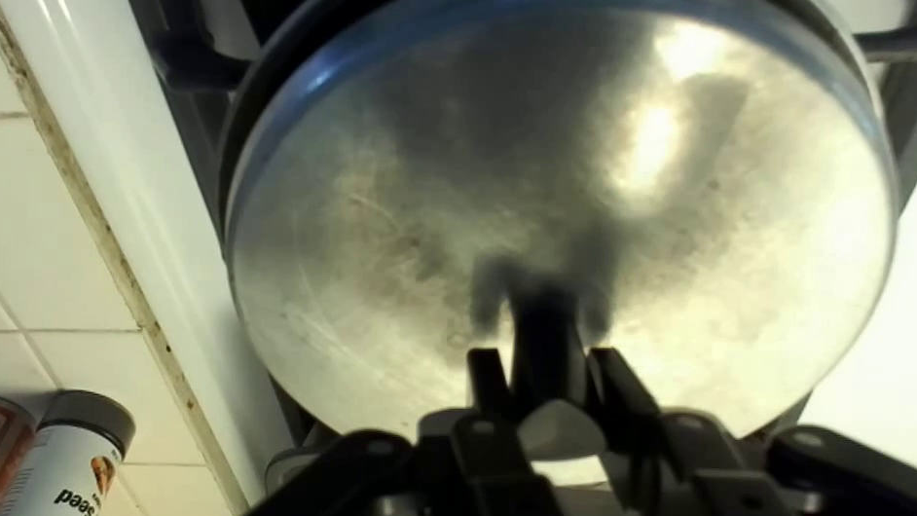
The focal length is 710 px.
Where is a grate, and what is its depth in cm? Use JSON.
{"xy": [196, 64], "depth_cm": 22.7}
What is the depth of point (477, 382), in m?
0.155
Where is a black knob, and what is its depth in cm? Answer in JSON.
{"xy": [549, 331], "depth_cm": 15.7}
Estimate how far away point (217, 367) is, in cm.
36.4
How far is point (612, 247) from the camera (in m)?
0.150
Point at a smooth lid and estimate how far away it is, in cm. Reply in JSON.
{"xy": [385, 206], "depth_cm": 14.8}
